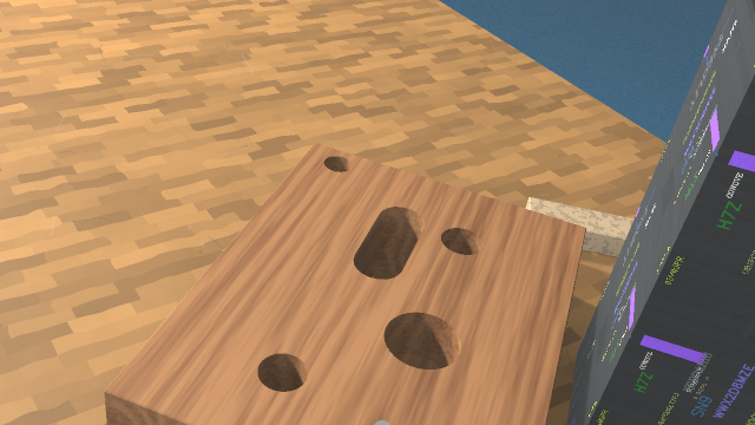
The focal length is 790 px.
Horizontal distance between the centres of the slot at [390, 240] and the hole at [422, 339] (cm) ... 6.5
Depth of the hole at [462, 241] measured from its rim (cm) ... 1.4
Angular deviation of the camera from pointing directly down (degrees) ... 54
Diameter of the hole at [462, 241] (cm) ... 2.1
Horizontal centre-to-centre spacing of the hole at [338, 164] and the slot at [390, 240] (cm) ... 6.8
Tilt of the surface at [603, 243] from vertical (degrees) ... 0
